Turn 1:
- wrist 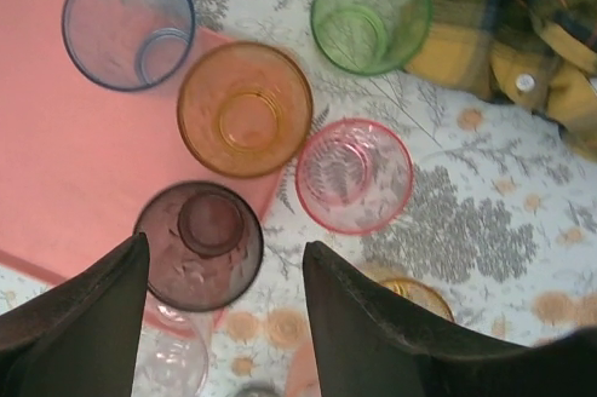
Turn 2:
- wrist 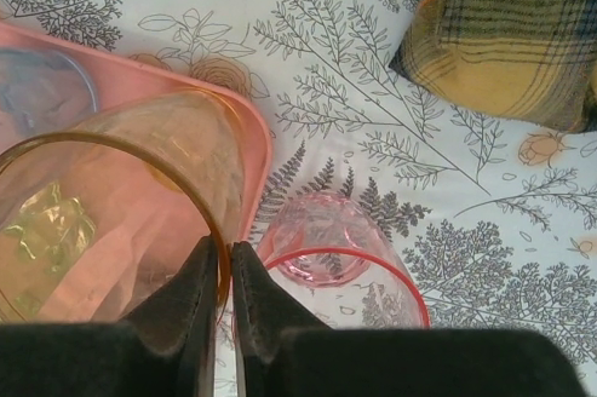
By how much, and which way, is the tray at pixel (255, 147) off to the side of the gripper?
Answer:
15 mm to the right
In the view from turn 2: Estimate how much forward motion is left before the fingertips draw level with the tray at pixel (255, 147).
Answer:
106 mm
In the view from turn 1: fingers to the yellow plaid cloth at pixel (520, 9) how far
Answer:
357 mm
